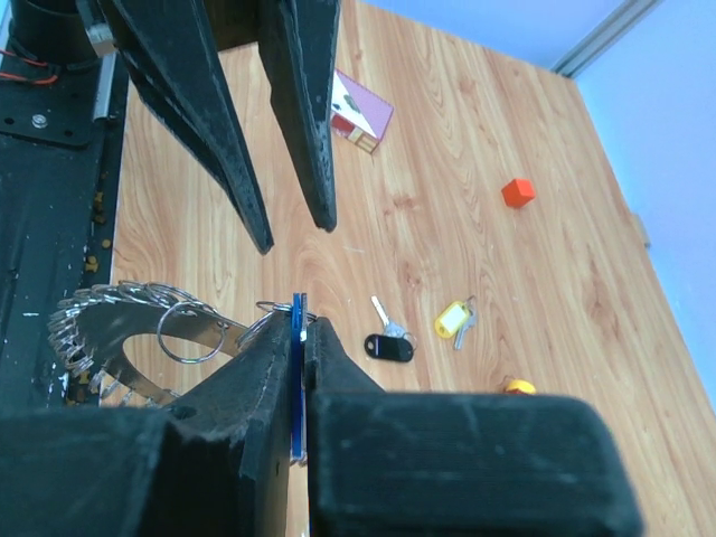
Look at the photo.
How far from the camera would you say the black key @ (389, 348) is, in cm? About 42.3 centimeters.
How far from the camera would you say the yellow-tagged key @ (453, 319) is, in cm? About 47.4 centimeters.
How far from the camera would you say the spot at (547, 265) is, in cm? About 59.0 centimeters.
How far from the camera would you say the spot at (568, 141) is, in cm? About 74.6 centimeters.
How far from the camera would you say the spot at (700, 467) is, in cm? About 57.0 centimeters.
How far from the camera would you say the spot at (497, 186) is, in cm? About 61.1 centimeters.
